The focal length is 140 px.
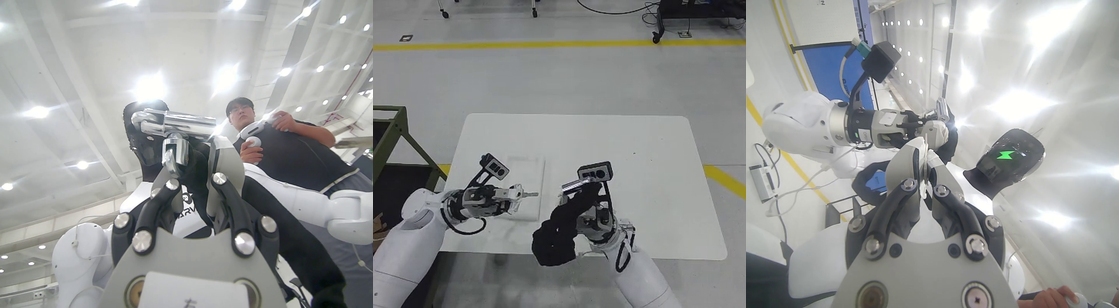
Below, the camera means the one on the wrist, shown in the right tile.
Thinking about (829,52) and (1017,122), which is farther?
(1017,122)

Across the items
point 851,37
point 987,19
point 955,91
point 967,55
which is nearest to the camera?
point 851,37

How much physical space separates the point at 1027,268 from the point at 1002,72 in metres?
6.351

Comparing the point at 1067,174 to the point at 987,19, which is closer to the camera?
the point at 1067,174

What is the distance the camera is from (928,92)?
255.01 inches

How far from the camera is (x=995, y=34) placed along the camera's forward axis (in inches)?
148.79

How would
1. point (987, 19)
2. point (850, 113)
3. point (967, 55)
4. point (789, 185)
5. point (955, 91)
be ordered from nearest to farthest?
point (850, 113) < point (789, 185) < point (987, 19) < point (967, 55) < point (955, 91)

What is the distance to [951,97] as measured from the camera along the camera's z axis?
5.796m

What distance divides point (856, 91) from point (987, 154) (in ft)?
1.527

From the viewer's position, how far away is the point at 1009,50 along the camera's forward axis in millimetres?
3669

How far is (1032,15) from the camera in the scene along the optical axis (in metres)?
2.968

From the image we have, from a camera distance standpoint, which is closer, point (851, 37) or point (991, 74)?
point (851, 37)

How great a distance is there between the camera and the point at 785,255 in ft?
2.075

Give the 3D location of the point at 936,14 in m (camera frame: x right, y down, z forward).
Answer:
(0.323, -4.999, 4.714)

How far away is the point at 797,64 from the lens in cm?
202.8

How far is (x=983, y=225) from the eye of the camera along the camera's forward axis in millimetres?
72

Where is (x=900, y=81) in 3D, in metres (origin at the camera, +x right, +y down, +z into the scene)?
(-1.429, -3.910, 7.434)

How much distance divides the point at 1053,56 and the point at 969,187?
447.3 centimetres

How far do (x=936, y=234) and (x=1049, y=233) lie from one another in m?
5.503

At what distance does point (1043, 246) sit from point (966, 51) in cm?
680.2

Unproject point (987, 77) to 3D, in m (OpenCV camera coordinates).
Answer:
(1.958, -2.473, 4.410)

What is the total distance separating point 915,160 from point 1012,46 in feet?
16.752

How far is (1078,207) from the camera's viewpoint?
10.271 feet
